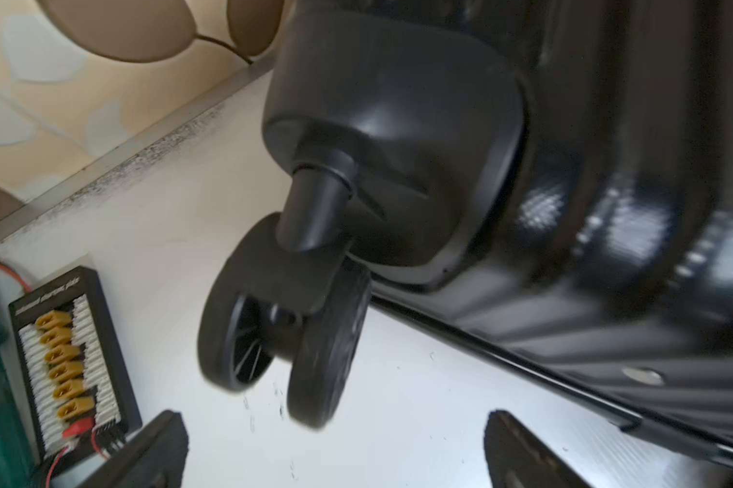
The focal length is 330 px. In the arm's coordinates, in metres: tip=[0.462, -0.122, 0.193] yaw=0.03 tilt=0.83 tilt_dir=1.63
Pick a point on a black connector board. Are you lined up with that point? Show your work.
Black connector board: pixel (72, 357)
Where the gripper would land, going straight down: (334, 426)
Error right in the picture ≈ -0.217 m
Error up in the picture ≈ 0.026 m
Picture right, in the arm's axes = (cos(yaw), sin(yaw)) = (cos(0.03), sin(0.03)) = (1.000, 0.030)
Picture up, in the arm's axes = (-sin(yaw), cos(yaw)) = (-0.030, 1.000)
Move = error right × picture right + error up × picture up = -0.217 × (1.000, 0.030) + 0.026 × (-0.030, 1.000) = (-0.218, 0.019) m
Target = tip + move = (0.462, -0.122) + (-0.218, 0.019) = (0.244, -0.103) m
Distance to move = √((-0.218)² + 0.019²) = 0.219 m
Lined up (within 0.02 m)? 0.219 ≥ 0.02, so no
